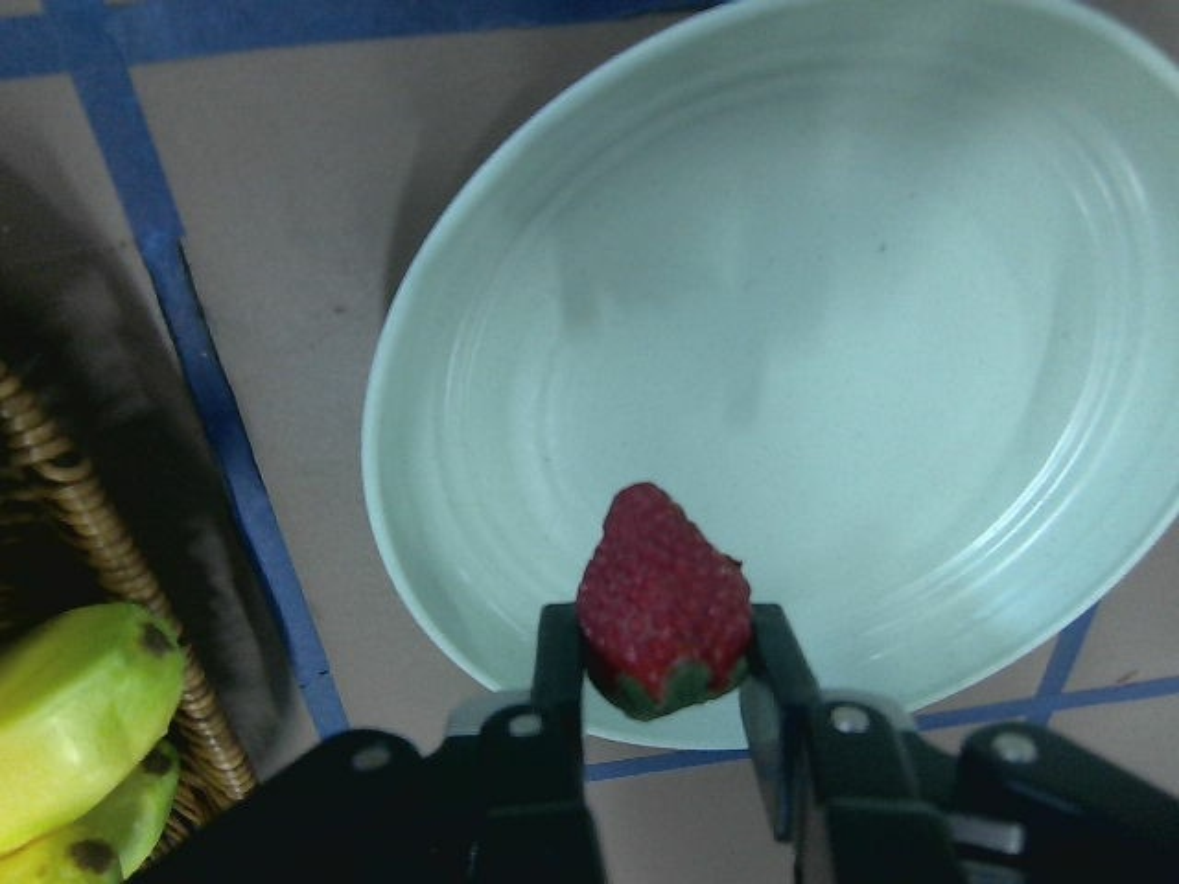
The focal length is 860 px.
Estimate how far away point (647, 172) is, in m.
0.160
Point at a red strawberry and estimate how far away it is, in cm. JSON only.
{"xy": [665, 612], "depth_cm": 13.1}
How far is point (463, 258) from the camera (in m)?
0.155
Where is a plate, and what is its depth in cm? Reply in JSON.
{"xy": [824, 267], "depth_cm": 18.3}
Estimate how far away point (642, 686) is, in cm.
13.2
